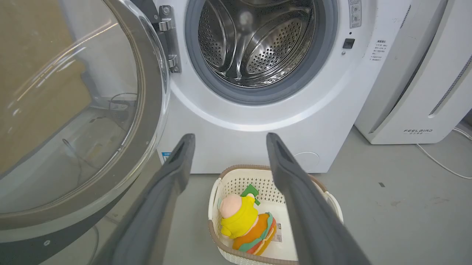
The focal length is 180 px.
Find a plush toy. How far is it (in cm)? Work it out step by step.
Pixel: (249, 227)
Edges: (222, 199), (266, 247)
Size in pixels = sqrt((266 - 222)^2 + (247 - 199)^2) = 65 px
Actual size: about 15.8 cm
Depth = focal length * actual size / size in pixels = 180 * 15.8 / 65 = 43.8 cm
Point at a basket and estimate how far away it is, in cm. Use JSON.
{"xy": [241, 175], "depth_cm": 53.9}
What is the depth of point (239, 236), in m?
0.449
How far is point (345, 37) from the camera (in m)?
0.398
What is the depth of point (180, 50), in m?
0.416
